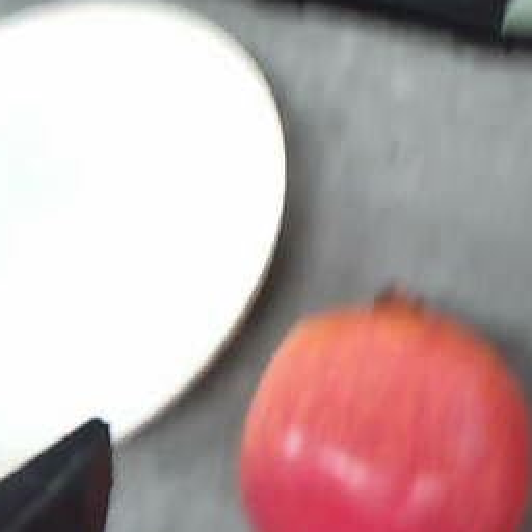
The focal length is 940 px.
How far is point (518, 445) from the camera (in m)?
0.235
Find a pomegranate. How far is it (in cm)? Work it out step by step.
Position in the image: (389, 454)
Edge pixels: (254, 393), (518, 525)
Apparent size = √((518 - 254)² + (525 - 393)²) = 295 px
Real size ≈ 7.3 cm
Distance from the camera = focal length · real size / apparent size = 940 · 7.3 / 295 = 23.3 cm
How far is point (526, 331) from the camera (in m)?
0.299
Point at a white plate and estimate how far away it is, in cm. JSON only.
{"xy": [36, 235], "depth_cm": 37.1}
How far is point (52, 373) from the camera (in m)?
0.336
